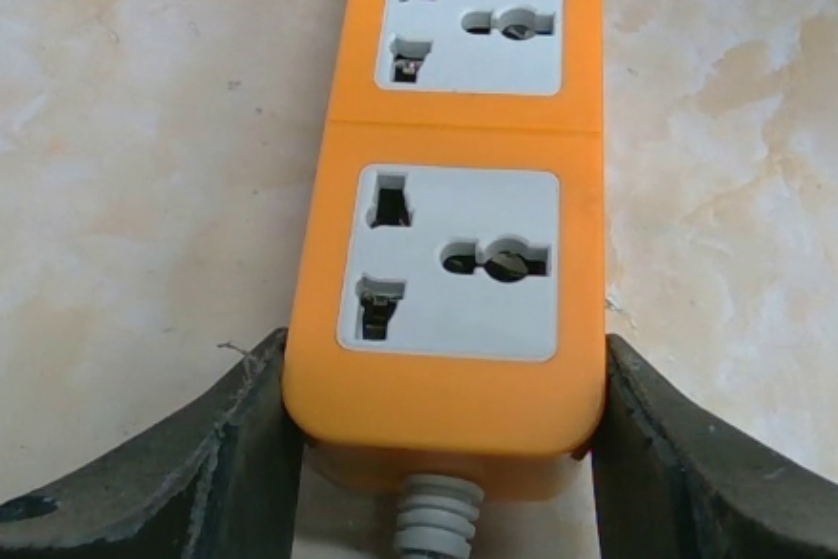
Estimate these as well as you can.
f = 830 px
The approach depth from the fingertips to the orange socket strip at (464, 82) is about 3.6 cm.
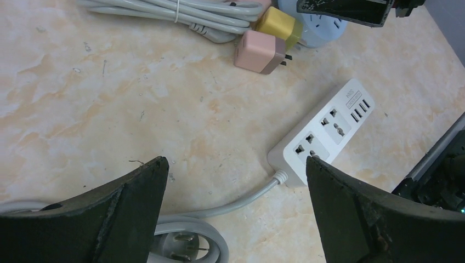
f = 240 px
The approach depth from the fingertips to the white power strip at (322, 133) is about 8.1 cm.
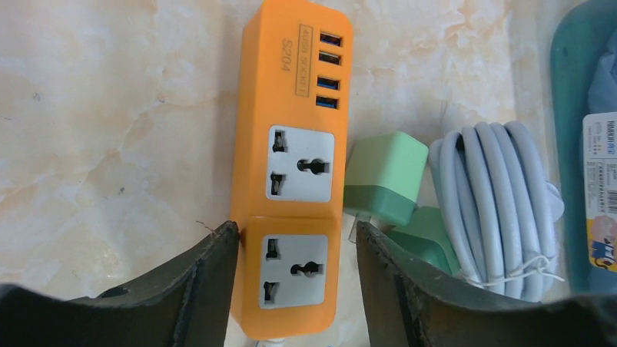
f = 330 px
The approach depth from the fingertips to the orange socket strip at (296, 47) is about 6.6 cm.
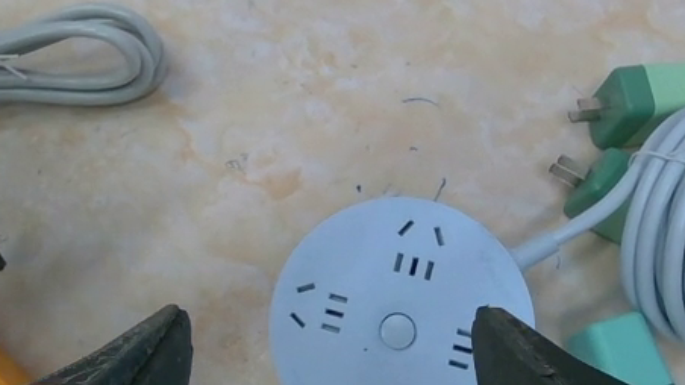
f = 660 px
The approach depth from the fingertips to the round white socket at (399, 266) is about 7.8 cm.
